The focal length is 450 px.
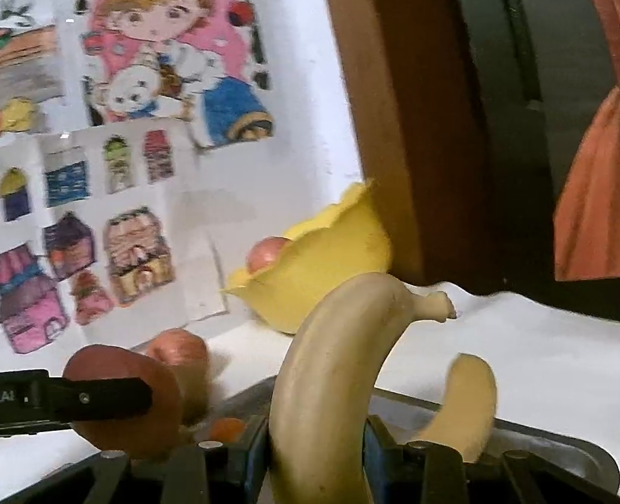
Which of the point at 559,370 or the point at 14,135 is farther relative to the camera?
the point at 14,135

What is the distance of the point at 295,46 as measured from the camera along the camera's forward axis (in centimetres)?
62.8

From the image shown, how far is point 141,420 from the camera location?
0.651ft

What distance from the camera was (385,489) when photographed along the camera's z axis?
0.088m

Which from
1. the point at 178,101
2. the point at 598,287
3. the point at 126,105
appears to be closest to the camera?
the point at 126,105

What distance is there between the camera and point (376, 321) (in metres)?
0.130

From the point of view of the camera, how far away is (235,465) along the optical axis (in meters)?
0.091

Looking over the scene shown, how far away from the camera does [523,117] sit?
67.0cm

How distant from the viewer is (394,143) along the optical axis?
0.580 m

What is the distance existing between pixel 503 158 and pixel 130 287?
60.7 cm

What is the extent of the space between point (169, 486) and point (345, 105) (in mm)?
616

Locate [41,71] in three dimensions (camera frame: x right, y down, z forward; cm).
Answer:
(-29.4, -21.2, 40.4)

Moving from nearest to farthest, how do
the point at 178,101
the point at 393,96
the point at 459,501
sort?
the point at 459,501, the point at 178,101, the point at 393,96

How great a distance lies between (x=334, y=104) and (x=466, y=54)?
0.842 feet

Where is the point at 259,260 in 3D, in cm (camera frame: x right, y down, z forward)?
(-6.1, 1.0, 53.7)

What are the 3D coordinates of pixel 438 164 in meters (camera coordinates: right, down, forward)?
(0.185, -0.132, 0.629)

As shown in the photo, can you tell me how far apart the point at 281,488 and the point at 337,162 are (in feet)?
1.948

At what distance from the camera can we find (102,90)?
455 millimetres

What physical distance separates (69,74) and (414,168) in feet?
1.478

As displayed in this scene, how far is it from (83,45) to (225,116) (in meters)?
0.210

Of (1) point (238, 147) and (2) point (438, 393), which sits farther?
(1) point (238, 147)

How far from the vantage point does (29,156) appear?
399 mm

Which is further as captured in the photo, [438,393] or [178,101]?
[178,101]
